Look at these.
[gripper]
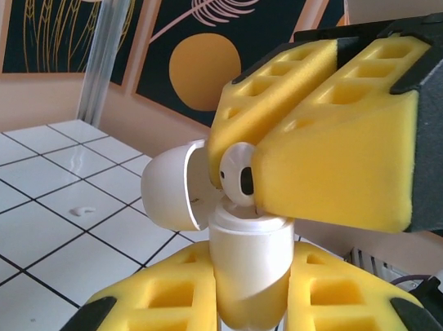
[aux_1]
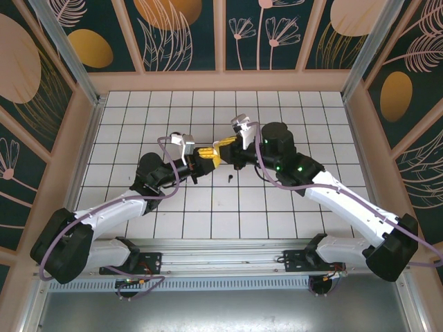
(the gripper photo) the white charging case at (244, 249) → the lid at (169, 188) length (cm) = 2.2
